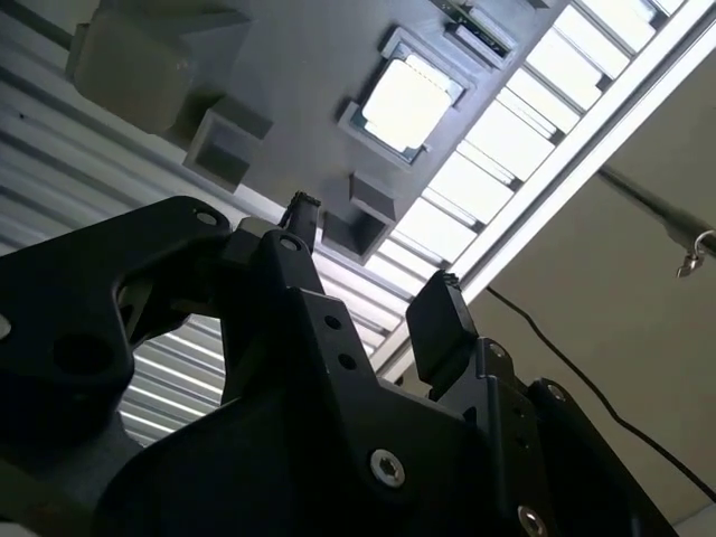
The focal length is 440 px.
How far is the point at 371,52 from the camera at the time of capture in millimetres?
257

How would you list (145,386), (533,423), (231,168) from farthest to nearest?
1. (145,386)
2. (231,168)
3. (533,423)

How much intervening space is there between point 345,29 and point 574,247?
3.867ft

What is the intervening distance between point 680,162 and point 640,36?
1.12 metres

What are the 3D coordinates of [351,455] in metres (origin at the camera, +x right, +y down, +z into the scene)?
(-0.001, 0.026, 0.060)

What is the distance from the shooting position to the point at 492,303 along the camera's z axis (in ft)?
4.44

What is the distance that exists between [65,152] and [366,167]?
7.89 inches

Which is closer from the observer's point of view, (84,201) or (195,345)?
(84,201)

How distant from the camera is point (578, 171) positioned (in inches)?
11.93

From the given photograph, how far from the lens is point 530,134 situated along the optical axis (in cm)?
29.1

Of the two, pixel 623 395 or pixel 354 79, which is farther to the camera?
pixel 623 395

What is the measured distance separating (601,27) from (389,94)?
0.13m

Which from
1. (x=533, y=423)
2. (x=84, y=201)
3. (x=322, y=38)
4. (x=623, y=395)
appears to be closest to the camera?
(x=533, y=423)

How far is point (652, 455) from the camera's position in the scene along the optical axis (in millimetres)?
1784

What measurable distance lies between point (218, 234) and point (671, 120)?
4.337 feet

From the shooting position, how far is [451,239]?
331 mm

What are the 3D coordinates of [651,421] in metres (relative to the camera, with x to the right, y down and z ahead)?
(1.108, 0.578, 1.647)

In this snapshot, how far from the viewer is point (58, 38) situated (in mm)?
256

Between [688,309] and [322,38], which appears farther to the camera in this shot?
[688,309]

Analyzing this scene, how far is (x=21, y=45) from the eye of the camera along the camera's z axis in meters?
0.26

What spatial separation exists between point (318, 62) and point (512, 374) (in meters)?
0.22

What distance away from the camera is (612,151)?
0.30 metres

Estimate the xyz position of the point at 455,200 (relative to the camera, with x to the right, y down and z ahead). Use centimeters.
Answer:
(7.0, -4.8, 31.5)
